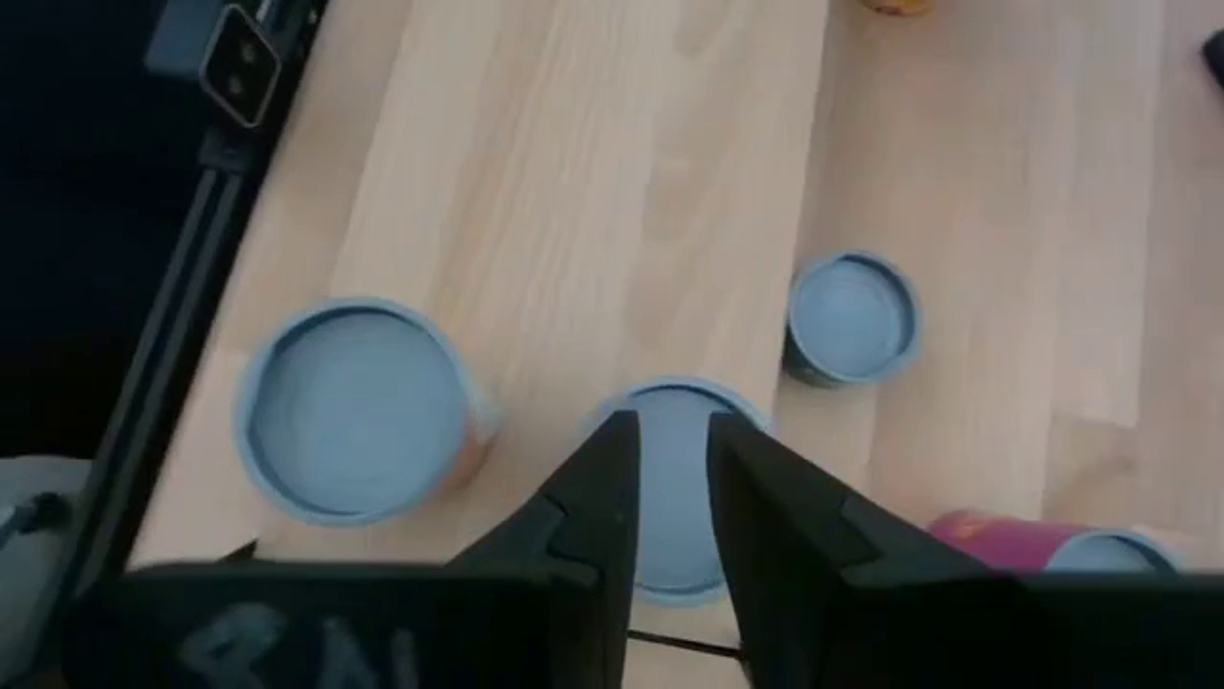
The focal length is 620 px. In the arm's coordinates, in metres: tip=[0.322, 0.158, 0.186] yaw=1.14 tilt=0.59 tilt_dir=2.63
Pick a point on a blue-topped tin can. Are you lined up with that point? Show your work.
Blue-topped tin can: at (668, 477)
Where the gripper would land: (609, 474)
Gap right in the picture: about 0.012 m
Gap up in the picture: about -0.004 m
Picture right, in the arm's axes = (cos(yaw), sin(yaw)) = (cos(1.14), sin(1.14)) = (0.418, 0.909)
Picture up, in the arm's axes = (-sin(yaw), cos(yaw)) = (-0.909, 0.418)
Move = gap right * picture right + gap up * picture up = 0.012 * (0.418, 0.909) + (-0.004) * (-0.909, 0.418) = (0.009, 0.009) m
Target = tip + move = (0.322, 0.158) + (0.009, 0.009) = (0.331, 0.167) m
Length of the move = sqrt(0.009^2 + 0.009^2) = 0.013 m
Lined up (within 0.02 m)? 0.013 < 0.02, so yes
